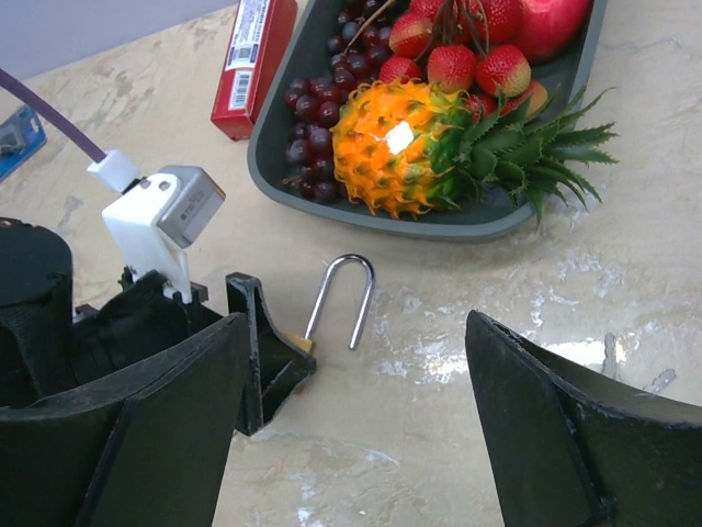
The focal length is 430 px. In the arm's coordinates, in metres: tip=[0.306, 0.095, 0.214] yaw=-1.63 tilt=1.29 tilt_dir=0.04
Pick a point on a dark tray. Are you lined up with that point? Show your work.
Dark tray: pixel (440, 227)
Where the gripper would land if it went straight down: (443, 392)
Error right in the image ~ 0.016 m
Error up in the image ~ 0.102 m
Image right, in the arm's axes = (cos(yaw), sin(yaw)) = (cos(-1.63), sin(-1.63)) = (-0.059, -0.998)
Image up, in the arm's axes = (-sin(yaw), cos(yaw)) = (0.998, -0.059)
Move = error right * image right + error up * image up = 0.016 * (-0.059, -0.998) + 0.102 * (0.998, -0.059) = (0.101, -0.022) m
Goal = tip + move = (0.306, 0.095) + (0.101, -0.022) = (0.407, 0.073) m
Length of the move = sqrt(0.101**2 + (-0.022)**2) = 0.103 m
Lined up (within 0.02 m)? 0.103 >= 0.02, so no
